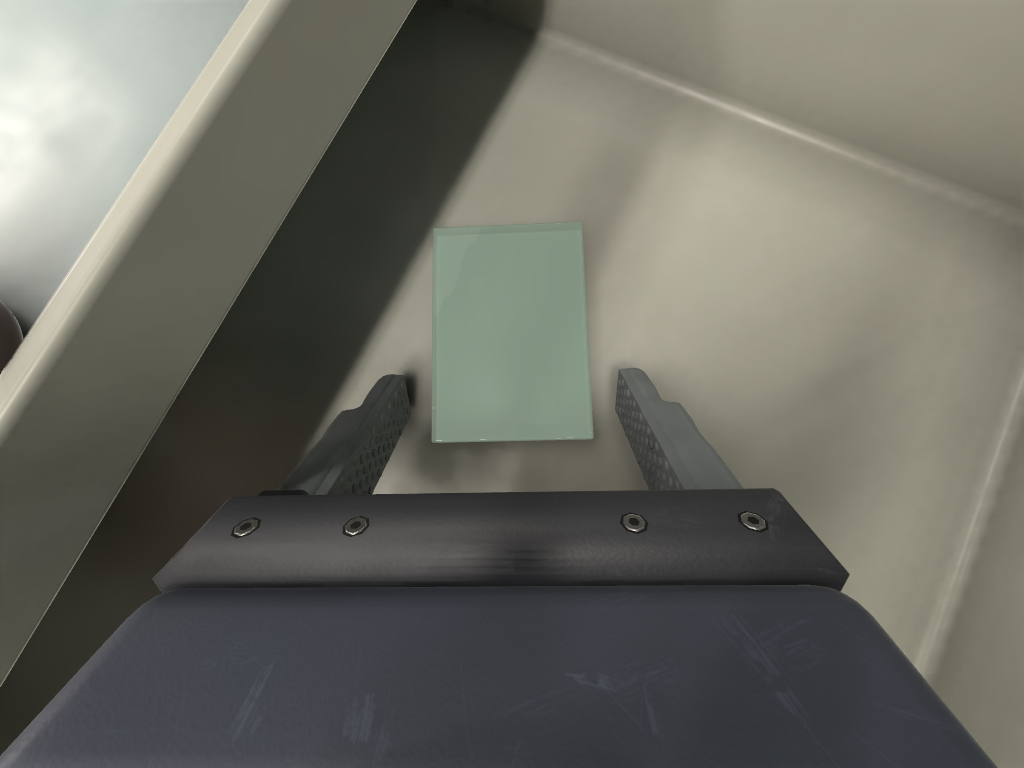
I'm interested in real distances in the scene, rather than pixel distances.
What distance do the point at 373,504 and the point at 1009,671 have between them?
221 mm

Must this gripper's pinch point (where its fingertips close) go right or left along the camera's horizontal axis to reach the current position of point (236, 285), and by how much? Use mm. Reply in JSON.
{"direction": "left", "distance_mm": 60}

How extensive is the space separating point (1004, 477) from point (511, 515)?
223mm

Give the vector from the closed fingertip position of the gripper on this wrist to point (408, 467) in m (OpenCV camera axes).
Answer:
(-0.047, 0.035, 0.010)

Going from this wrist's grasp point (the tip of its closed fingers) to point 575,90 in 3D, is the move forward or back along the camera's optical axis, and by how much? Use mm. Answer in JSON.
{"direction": "forward", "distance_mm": 33}

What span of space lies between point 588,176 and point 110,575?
29.1 cm

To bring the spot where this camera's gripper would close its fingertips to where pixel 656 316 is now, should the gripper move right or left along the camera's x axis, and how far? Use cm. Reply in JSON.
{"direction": "right", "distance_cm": 6.8}

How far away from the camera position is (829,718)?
4.2cm

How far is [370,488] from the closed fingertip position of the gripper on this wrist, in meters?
0.068

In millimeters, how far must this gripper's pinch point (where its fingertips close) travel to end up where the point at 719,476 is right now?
88

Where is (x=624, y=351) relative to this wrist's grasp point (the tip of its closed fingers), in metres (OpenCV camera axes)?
(0.053, -0.018, 0.013)

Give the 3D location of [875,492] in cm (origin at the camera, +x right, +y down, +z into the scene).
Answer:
(15.6, 4.7, 16.4)

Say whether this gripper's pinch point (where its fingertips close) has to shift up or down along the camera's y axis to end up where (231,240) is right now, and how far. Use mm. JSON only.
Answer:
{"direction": "up", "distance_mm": 33}

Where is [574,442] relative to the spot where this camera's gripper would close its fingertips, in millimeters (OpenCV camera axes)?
(29, 23, 9)

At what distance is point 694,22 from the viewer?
0.167 metres

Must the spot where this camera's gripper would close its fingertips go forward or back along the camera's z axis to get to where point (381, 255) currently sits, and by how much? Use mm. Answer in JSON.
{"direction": "forward", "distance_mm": 25}

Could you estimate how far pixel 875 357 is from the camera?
0.172 m

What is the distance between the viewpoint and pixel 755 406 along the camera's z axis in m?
0.171

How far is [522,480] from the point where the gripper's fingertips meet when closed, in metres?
0.041

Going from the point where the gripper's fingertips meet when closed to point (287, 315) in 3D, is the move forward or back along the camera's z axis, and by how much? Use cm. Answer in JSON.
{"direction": "forward", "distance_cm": 2.3}
